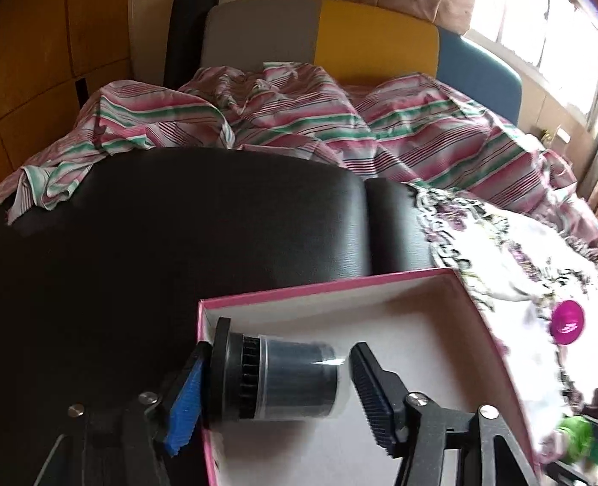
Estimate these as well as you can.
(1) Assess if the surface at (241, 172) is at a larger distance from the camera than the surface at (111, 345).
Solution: yes
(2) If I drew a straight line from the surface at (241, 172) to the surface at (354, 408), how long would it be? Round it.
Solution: The straight-line distance between the surface at (241, 172) and the surface at (354, 408) is 28 centimeters.
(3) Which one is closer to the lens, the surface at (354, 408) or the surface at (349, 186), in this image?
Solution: Checking the surface at (354, 408) against the surface at (349, 186), the one with less depth is the surface at (354, 408).
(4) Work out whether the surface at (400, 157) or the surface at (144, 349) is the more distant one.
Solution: Depth comparison of the surface at (400, 157) and the surface at (144, 349): the farther is the surface at (400, 157).
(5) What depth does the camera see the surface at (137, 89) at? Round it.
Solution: In camera coordinates, the surface at (137, 89) has a depth of 43 centimeters.
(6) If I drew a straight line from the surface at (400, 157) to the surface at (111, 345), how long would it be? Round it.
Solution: The distance of the surface at (400, 157) from the surface at (111, 345) is about 57 centimeters.
